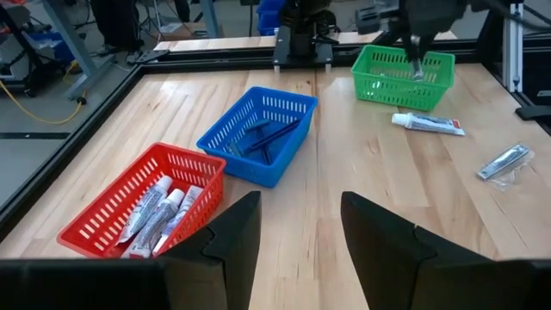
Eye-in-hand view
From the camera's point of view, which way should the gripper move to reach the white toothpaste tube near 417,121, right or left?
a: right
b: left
a
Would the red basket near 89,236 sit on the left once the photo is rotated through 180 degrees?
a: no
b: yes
a
